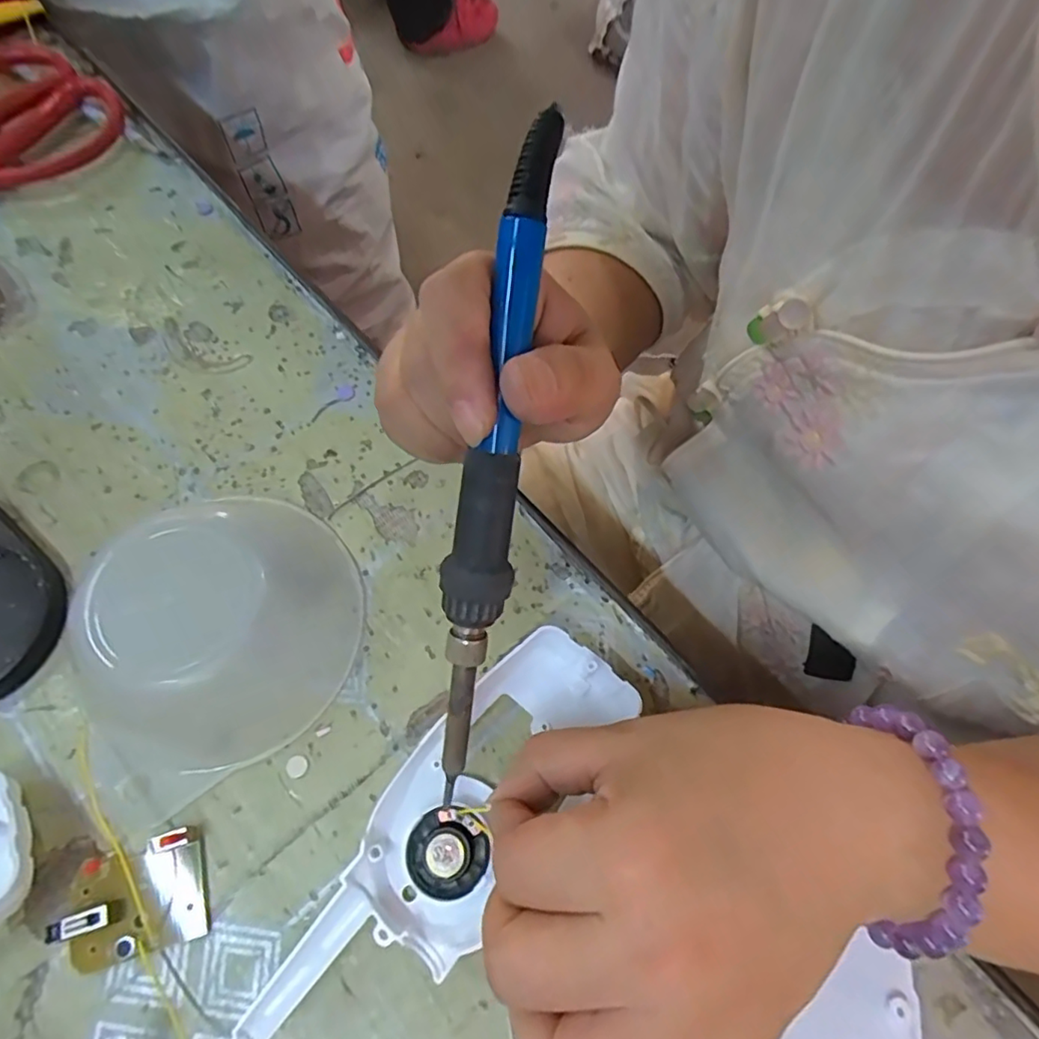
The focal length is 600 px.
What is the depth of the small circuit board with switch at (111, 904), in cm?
19.8
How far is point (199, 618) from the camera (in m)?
0.201
